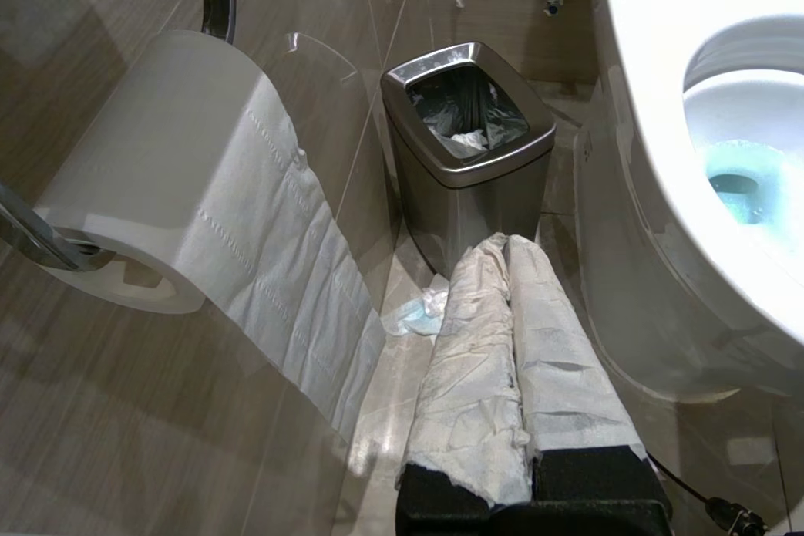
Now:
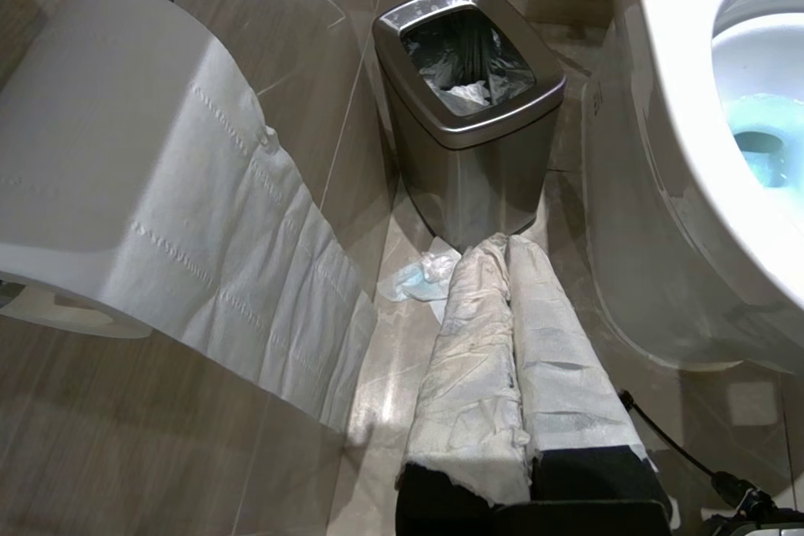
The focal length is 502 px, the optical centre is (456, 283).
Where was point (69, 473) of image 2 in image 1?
[105, 454]
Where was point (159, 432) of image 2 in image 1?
[181, 430]
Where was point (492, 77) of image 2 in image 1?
[489, 125]
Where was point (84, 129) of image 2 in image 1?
[166, 136]
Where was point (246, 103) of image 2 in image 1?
[284, 127]
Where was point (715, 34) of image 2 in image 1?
[687, 87]
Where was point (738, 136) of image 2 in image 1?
[715, 178]
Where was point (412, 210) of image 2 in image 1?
[413, 249]
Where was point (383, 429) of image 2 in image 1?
[383, 459]
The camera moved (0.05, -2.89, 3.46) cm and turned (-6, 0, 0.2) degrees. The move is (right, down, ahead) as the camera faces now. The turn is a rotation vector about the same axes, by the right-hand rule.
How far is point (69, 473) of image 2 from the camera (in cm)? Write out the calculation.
Same point in image 1: (105, 454)
Lens distortion: small
With the camera's turn undone = (105, 454) rotated by (6, 0, -0.2) degrees = (116, 398)
Shift in y = 398 − 473 = -75 px
Pixels from centre = 398 − 283 = 115 px
Depth = (focal length × move down − pixels from centre × move ahead) ÷ shift = (502 × (-2.89) − 115 × 3.46) ÷ (-75) = (-1450.78 − 397.9) ÷ (-75) = -1848.68 ÷ (-75) = 24.6 cm
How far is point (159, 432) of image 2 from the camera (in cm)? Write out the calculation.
Same point in image 1: (181, 430)
Lens distortion: small
With the camera's turn undone = (181, 430) rotated by (6, 0, -0.2) degrees = (188, 375)
Shift in y = 375 − 432 = -57 px
Pixels from centre = 375 − 283 = 92 px
Depth = (focal length × move down − pixels from centre × move ahead) ÷ shift = (502 × (-2.89) − 92 × 3.46) ÷ (-57) = (-1450.78 − 318.32) ÷ (-57) = -1769.1 ÷ (-57) = 31.0 cm
